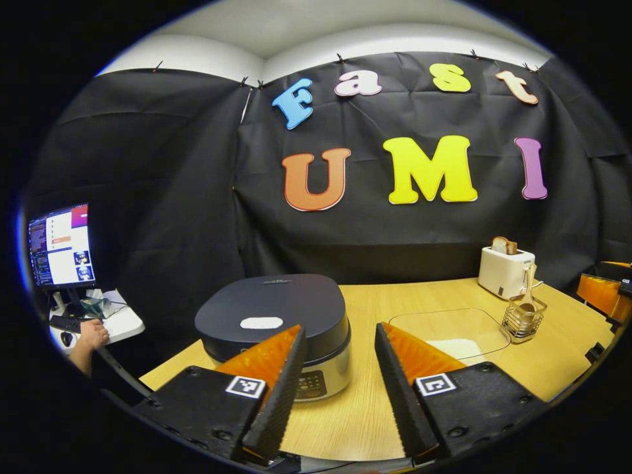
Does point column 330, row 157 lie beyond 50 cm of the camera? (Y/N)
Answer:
Y.
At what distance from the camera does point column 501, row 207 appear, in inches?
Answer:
18.5 in.
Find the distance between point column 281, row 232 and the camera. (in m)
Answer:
0.830 m.
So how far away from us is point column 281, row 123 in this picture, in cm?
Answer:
82.9 cm.
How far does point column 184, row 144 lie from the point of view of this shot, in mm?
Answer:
708 mm.
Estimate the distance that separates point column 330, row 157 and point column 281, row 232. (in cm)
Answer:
38.3 cm.
